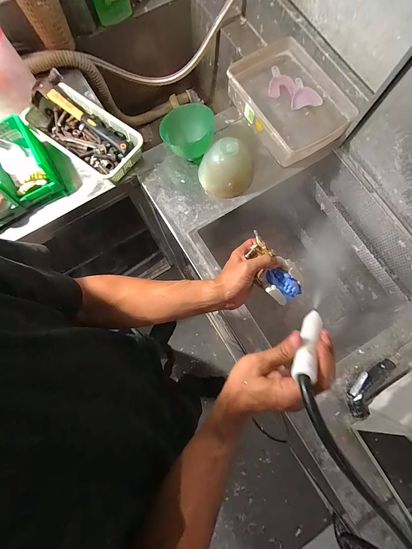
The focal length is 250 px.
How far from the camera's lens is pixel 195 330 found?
1.382 meters

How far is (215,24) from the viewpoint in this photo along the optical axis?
66.7 cm

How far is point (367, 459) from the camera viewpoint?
1.563 feet

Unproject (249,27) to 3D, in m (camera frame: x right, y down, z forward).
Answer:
(0.116, -0.660, 0.664)

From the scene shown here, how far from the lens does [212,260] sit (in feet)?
1.832

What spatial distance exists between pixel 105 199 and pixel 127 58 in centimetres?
57.3

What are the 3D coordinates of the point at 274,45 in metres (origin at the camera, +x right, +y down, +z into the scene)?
(0.164, -0.550, 0.596)

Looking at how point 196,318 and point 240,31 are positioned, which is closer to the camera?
point 240,31

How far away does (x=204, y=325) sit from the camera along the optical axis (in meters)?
1.386

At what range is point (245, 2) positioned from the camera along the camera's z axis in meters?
0.646

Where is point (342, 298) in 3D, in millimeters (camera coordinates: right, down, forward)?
(414, 73, 752)

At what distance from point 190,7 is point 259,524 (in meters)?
2.015

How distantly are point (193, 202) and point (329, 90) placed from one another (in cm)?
40.8

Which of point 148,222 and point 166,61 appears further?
point 166,61

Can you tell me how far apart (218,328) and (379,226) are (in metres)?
0.946

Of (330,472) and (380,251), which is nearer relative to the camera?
(330,472)

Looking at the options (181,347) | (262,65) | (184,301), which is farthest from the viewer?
(181,347)

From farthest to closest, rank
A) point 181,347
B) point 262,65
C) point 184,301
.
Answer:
point 181,347 → point 262,65 → point 184,301

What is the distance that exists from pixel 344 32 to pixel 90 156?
0.608 m

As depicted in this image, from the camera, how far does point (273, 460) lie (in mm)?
1211

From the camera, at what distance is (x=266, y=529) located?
1.169m

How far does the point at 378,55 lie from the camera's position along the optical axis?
19.51 inches

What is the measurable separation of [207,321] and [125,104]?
3.456 ft
